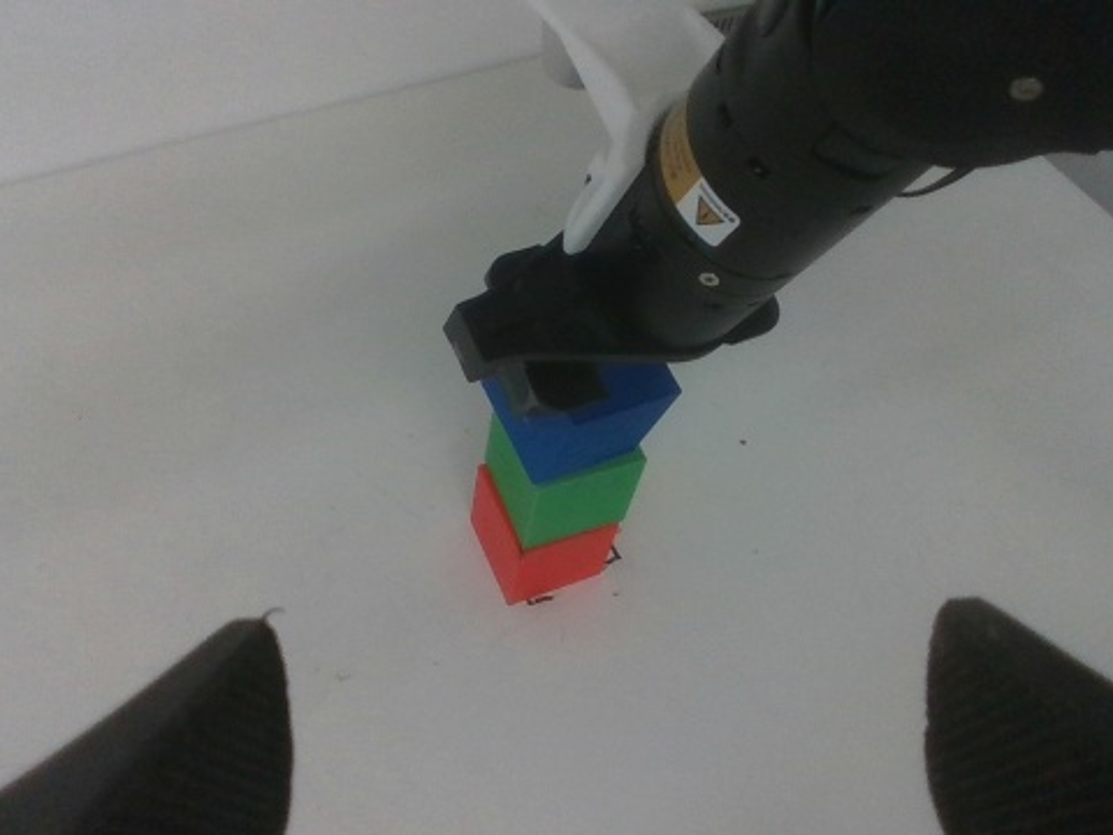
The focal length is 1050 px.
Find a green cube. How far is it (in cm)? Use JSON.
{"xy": [569, 506], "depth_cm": 43.1}
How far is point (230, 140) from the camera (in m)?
0.644
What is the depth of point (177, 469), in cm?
50.7
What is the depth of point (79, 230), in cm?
58.7
